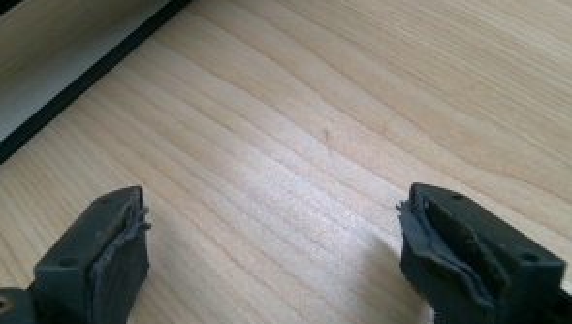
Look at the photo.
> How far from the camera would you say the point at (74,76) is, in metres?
0.130 m.
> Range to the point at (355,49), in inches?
6.0 in.
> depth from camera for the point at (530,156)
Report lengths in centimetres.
13.3 cm.
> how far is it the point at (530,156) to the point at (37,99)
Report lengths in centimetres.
14.8 cm.
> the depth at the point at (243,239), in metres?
0.109 m.
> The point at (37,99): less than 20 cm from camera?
Yes.
